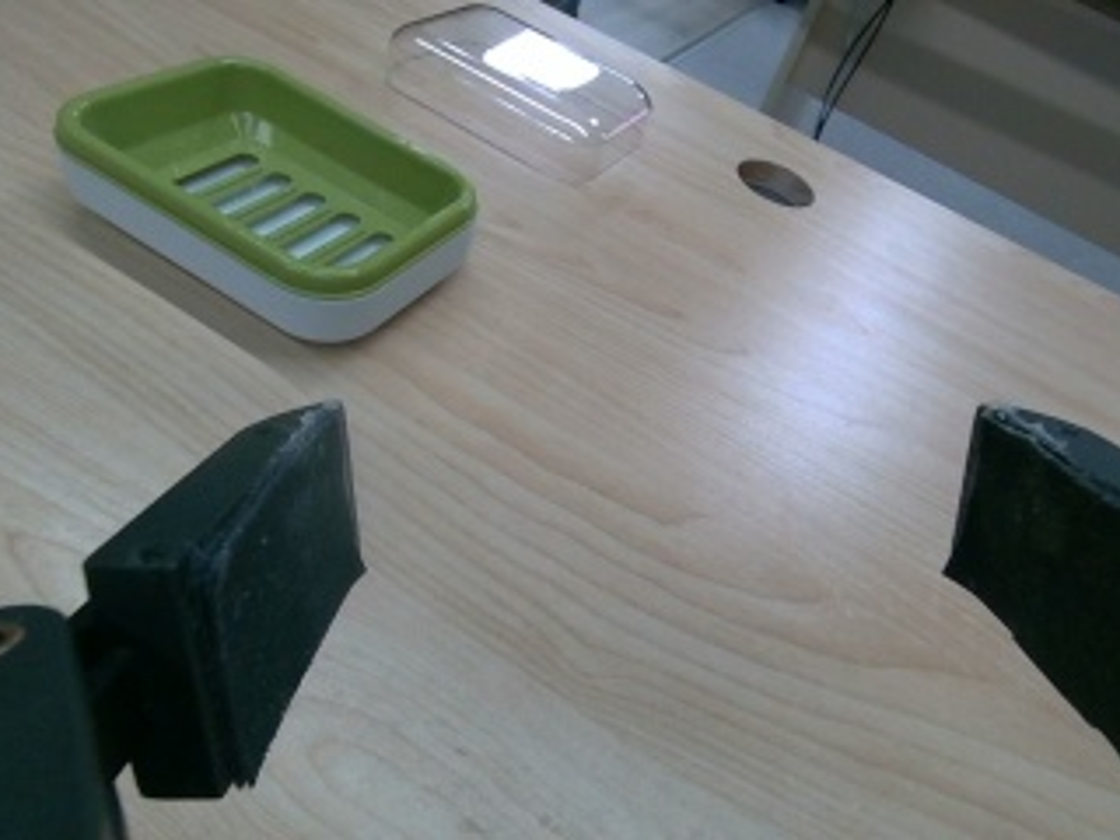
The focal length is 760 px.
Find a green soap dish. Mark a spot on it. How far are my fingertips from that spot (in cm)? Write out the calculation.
Where the fingertips would meet: at (674, 463), depth ≈ 11.2 cm
Green soap dish: at (225, 166), depth ≈ 30.3 cm
Forward = object depth - fingertip depth = 30.3 - 11.2 = 19.1 cm
Right of the fingertips ≈ -16.4 cm
Down from the fingertips ≈ -10.8 cm
Distance = √(forward² + right² + down²) = √(19.1² + (-16.4)² + (-10.8)²) = 27.4 cm
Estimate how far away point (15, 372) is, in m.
0.23
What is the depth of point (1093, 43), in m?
1.23
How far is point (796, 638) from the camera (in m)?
0.24
